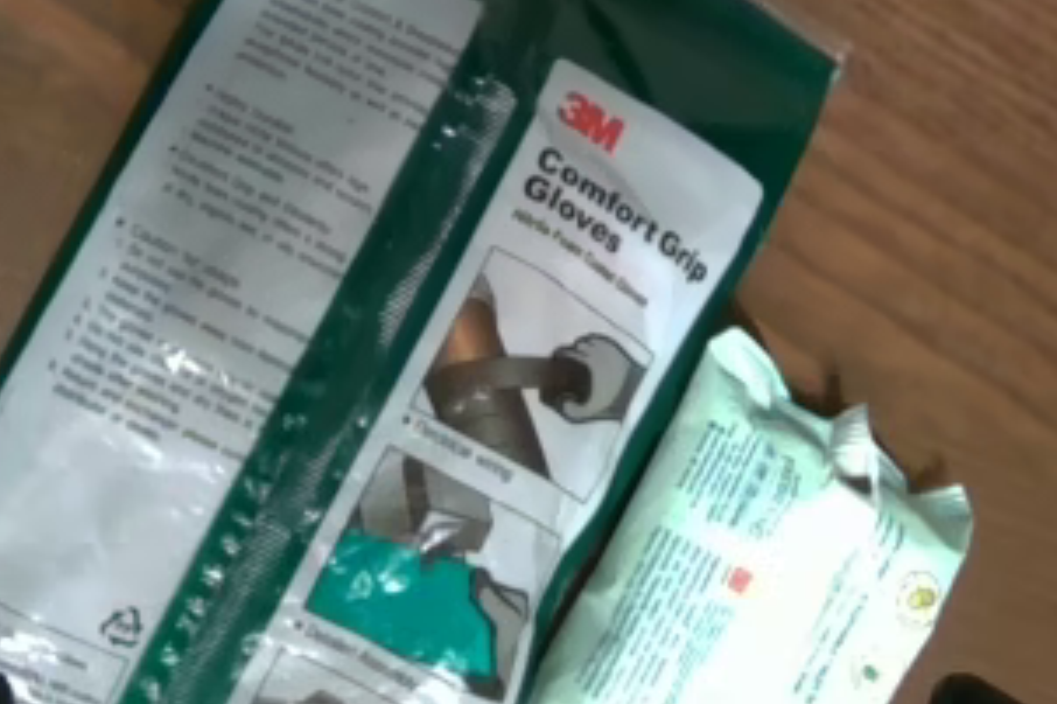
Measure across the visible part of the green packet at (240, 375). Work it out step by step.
Physical span ~ 13.2 cm
Edges: (50, 271), (583, 564)
Apparent span = sqrt((583 - 50)**2 + (564 - 271)**2) = 608 px
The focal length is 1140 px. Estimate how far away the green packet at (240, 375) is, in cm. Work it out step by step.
Distance = focal length * physical span / apparent span = 1140 * 13.2 / 608 = 24.8 cm
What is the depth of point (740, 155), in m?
0.270
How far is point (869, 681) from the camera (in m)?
0.261
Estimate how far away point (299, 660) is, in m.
0.238
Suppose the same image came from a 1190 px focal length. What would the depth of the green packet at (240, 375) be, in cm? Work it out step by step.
Distance = focal length * physical span / apparent span = 1190 * 13.2 / 608 = 25.8 cm
